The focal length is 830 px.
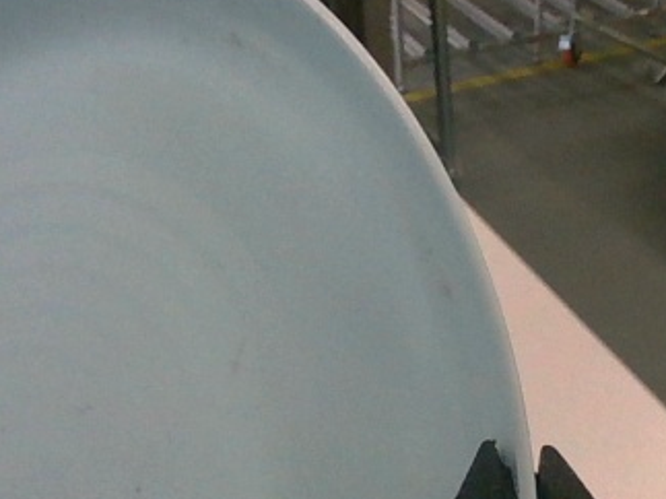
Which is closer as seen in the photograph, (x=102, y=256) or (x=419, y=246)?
(x=419, y=246)

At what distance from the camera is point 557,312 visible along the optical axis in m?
0.57

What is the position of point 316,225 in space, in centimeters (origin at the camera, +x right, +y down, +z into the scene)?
(-0.2, -0.3, 12.1)

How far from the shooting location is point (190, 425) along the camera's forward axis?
128 millimetres

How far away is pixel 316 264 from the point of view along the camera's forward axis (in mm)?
121

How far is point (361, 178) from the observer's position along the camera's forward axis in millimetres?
108

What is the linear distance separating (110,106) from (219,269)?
35 mm

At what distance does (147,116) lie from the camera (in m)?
0.14

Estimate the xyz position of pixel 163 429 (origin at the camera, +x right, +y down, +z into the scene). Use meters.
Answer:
(-0.026, 0.028, 0.130)

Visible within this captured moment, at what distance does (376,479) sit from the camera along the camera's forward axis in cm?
10.6

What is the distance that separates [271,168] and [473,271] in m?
0.04

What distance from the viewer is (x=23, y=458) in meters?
0.14

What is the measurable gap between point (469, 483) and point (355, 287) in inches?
1.36

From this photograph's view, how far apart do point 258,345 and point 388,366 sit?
0.03 metres

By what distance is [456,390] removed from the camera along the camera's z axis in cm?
9.8

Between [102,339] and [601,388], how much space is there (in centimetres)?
42.7

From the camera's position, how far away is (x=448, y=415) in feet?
0.33

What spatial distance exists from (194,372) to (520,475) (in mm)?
60

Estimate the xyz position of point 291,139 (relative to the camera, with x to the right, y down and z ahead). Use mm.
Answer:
(-6, -16, 122)

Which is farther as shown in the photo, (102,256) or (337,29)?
(102,256)
